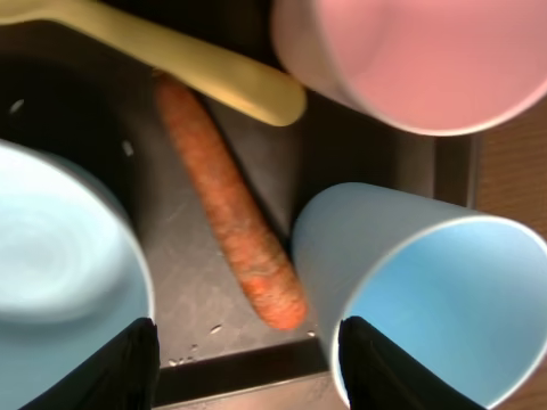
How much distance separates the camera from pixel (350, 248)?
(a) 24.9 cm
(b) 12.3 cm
(b)
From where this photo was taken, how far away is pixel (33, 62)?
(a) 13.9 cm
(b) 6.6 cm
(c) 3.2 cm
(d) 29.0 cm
(a)
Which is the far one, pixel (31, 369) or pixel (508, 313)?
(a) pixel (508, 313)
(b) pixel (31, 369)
(b)
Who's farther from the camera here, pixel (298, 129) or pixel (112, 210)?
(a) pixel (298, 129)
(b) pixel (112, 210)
(a)
